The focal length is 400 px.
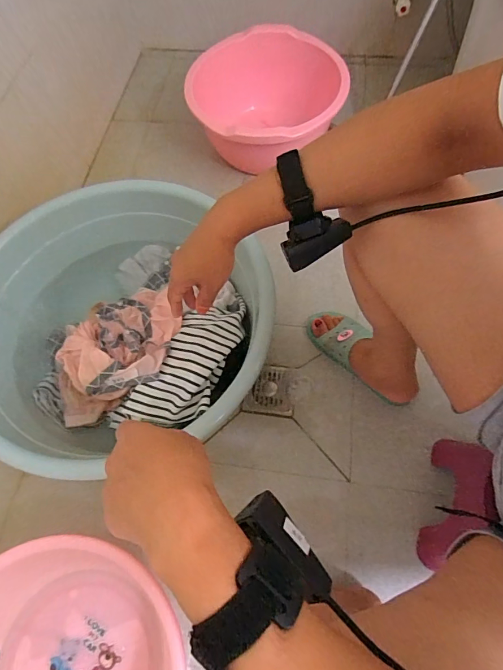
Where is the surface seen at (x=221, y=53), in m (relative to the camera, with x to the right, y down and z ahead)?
(-0.075, -0.699, 0.992)

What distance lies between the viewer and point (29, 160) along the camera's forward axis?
0.873m

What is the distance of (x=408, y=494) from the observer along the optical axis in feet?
2.281

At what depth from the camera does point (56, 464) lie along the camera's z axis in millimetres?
547

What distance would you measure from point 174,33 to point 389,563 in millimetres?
1546

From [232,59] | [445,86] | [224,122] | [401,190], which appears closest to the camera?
[445,86]

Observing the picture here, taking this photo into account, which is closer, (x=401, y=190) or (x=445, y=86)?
(x=445, y=86)

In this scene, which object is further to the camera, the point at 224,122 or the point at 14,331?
the point at 224,122

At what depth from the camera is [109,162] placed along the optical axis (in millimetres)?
1053

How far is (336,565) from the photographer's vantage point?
0.655 metres

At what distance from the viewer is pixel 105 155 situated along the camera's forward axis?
105.5 centimetres

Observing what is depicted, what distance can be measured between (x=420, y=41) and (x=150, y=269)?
0.812 meters

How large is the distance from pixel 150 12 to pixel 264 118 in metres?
0.481

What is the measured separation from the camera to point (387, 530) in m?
0.675

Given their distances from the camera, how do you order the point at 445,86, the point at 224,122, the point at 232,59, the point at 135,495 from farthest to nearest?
the point at 224,122 → the point at 232,59 → the point at 445,86 → the point at 135,495

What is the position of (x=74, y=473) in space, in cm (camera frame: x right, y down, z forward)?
(-24.2, 18.9, 54.4)

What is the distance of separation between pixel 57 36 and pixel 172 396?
0.963m

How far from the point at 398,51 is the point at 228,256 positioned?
112.5 centimetres

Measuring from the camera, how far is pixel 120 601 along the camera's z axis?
25.53 inches

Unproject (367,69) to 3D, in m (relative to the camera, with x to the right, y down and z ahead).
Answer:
(0.342, -0.781, 1.174)

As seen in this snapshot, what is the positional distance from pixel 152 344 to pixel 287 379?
0.941 feet

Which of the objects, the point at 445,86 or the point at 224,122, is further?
the point at 224,122

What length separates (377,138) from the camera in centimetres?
35.3
